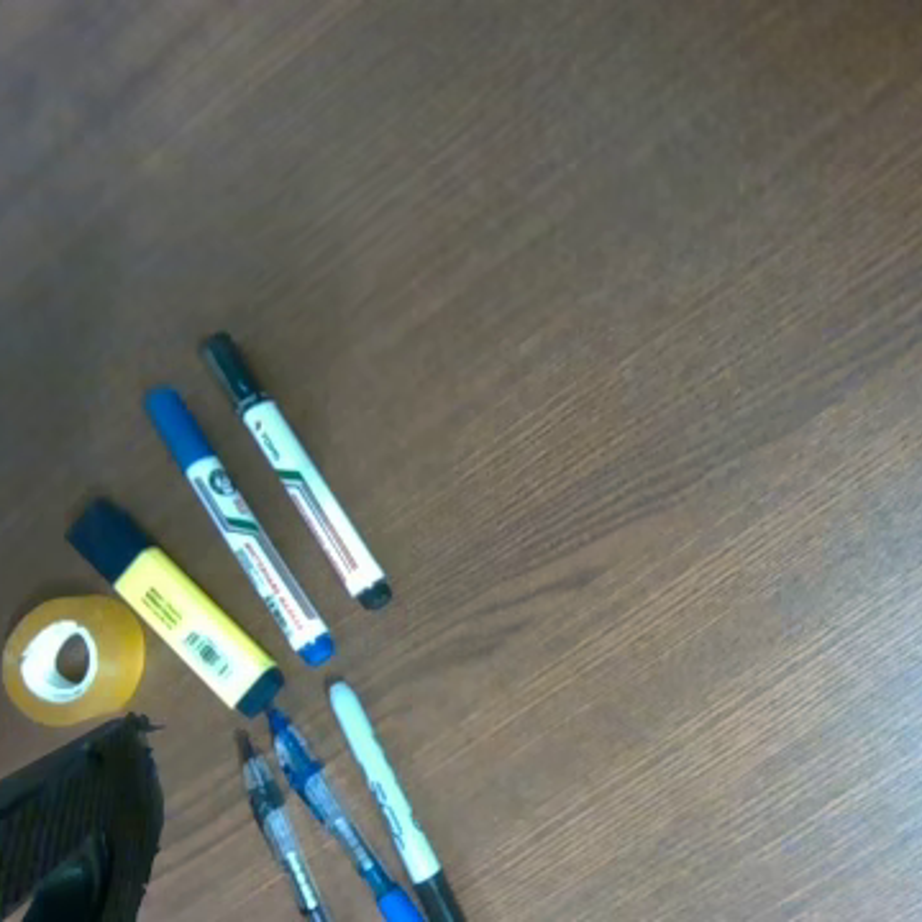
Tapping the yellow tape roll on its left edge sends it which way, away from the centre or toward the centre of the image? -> Toward the centre.
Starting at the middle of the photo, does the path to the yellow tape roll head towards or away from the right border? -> Away from.
